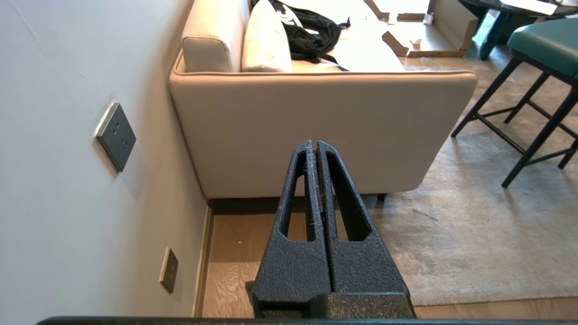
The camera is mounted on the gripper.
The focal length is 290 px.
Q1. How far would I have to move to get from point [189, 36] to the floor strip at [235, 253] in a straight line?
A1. 78.2 cm

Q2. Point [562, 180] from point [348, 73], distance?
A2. 138.3 cm

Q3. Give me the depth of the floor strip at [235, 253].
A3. 114.4 cm

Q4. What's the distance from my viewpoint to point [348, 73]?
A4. 77.9 cm

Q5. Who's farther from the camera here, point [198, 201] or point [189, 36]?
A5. point [198, 201]

